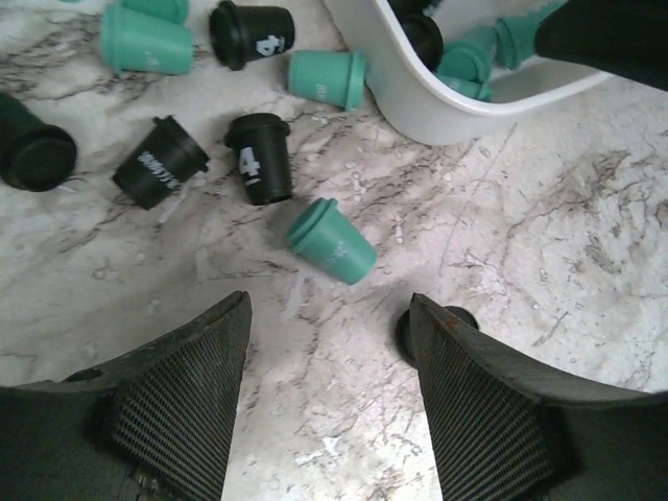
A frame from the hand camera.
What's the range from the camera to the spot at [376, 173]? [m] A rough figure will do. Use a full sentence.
The z-distance from the camera to the spot at [376, 173] is 0.25m.
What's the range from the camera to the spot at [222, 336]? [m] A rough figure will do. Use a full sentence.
The z-distance from the camera to the spot at [222, 336] is 0.11m.
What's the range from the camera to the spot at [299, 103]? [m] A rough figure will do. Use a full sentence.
The z-distance from the camera to the spot at [299, 103] is 0.25m.
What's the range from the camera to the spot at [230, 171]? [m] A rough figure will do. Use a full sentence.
The z-distance from the camera to the spot at [230, 171] is 0.23m.
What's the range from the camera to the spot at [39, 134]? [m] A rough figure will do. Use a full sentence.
The z-distance from the camera to the spot at [39, 134] is 0.18m.
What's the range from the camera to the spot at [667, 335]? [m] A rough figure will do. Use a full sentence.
The z-distance from the camera to the spot at [667, 335] is 0.28m.
